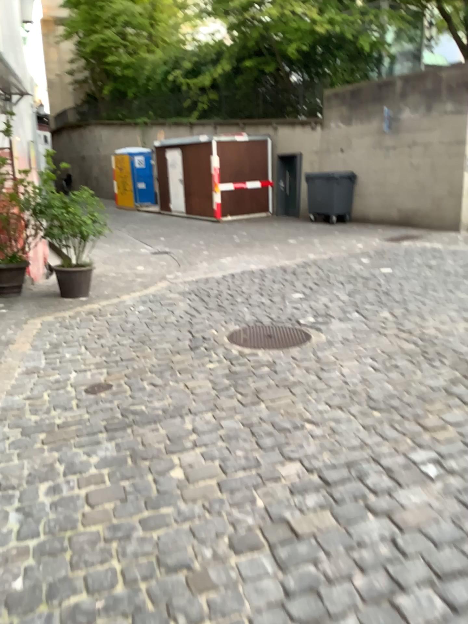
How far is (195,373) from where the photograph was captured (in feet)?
12.1

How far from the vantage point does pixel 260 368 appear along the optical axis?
373 centimetres

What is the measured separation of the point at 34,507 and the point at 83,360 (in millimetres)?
1899

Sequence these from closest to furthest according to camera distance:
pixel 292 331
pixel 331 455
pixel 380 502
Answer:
pixel 380 502 → pixel 331 455 → pixel 292 331

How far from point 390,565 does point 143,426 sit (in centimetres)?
153

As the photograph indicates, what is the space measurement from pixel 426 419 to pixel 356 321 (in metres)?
1.96

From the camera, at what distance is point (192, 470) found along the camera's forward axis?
8.07 feet

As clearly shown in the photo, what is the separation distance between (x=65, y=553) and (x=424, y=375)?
254cm

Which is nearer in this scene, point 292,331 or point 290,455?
point 290,455

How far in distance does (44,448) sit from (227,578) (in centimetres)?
133

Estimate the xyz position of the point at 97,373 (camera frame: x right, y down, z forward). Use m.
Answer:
(-1.01, 0.46, 3.76)

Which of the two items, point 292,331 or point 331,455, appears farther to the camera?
point 292,331

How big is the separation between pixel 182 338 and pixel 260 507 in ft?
7.96

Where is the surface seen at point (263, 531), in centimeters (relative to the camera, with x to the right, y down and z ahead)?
(11, 88, 204)

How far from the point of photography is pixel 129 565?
74.1 inches

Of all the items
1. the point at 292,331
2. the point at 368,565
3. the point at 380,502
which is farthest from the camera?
the point at 292,331

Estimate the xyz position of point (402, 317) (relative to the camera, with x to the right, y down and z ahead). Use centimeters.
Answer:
(159, 6, 487)

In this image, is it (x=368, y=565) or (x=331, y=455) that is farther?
(x=331, y=455)

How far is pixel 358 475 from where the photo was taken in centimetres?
239

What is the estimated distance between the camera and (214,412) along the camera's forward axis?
10.0 ft

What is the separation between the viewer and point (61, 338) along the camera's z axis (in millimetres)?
4625

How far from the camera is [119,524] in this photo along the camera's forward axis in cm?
210

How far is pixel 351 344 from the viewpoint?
4.22m
